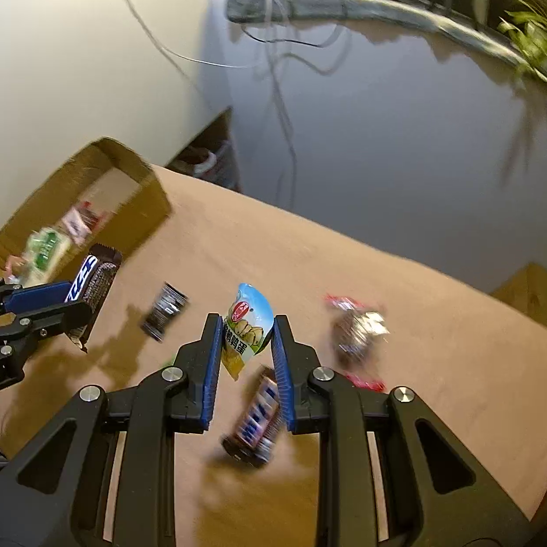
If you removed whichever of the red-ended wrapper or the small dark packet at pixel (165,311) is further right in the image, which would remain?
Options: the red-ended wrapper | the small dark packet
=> the small dark packet
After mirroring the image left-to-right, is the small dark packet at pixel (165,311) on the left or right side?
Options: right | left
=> right
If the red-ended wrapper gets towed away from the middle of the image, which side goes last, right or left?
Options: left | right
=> left
